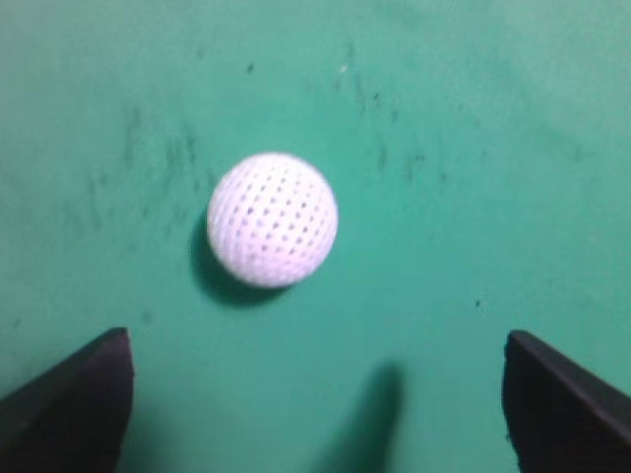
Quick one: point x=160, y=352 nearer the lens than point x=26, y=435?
No.
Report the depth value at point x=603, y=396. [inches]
Approximately 3.5 in.
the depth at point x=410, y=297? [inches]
Approximately 7.0 in.
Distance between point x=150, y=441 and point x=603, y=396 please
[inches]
Approximately 6.4 in.
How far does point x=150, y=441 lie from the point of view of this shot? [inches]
Approximately 7.5 in.
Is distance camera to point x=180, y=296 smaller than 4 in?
No.
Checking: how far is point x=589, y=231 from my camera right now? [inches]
Approximately 6.8 in.
